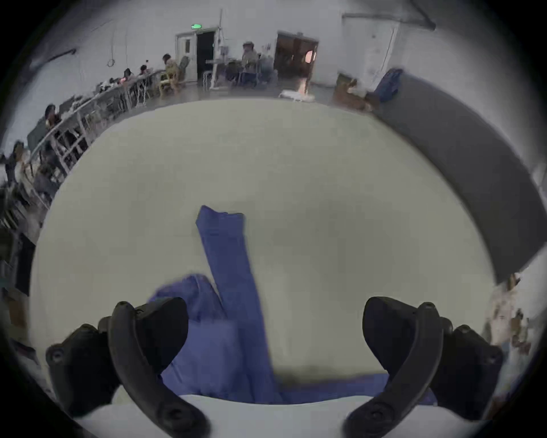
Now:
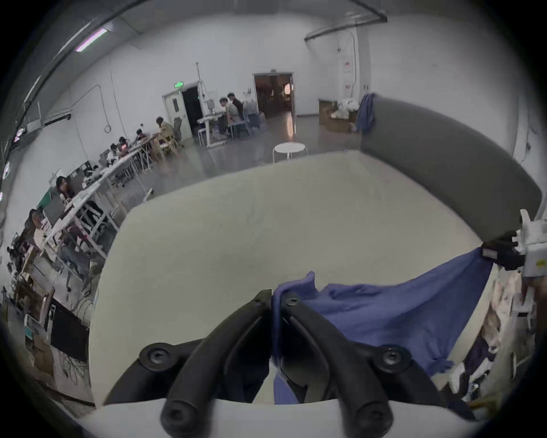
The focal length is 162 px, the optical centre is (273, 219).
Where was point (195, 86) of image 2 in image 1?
[213, 31]
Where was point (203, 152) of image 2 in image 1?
[204, 94]
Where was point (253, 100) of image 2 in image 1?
[271, 56]
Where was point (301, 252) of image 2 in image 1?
[292, 174]
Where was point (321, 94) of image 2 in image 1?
[342, 69]
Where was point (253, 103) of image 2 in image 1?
[269, 58]
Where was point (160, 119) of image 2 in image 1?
[167, 56]
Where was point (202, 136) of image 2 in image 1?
[207, 78]
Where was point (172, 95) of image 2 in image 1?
[187, 36]
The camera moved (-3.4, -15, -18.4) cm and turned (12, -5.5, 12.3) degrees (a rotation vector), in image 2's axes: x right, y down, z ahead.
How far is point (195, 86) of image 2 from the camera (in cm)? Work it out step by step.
In image 1: (213, 31)
Lens distortion: too large to triangulate
Depth ≈ 416.1 cm
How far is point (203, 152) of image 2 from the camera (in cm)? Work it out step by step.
In image 1: (204, 94)
Lens distortion: too large to triangulate
Depth ≈ 348.8 cm
